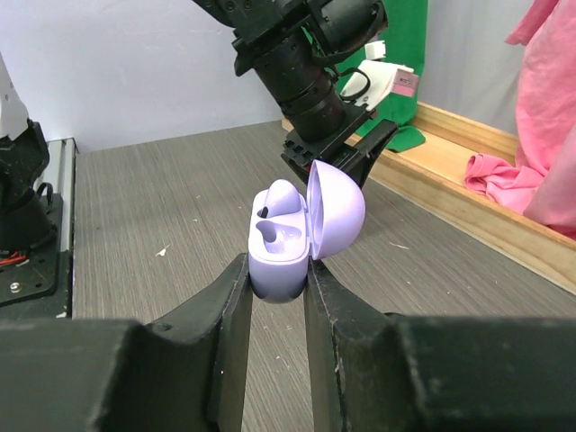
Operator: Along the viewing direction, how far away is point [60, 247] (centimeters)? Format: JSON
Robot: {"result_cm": 42.6}
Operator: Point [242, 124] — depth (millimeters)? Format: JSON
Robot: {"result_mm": 781}
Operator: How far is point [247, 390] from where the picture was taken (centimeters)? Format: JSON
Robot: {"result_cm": 29.6}
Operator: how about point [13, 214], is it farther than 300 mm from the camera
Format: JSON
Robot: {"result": true}
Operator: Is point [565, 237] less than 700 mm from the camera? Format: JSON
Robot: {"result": true}
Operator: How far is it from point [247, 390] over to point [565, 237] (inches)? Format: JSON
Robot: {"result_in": 14.4}
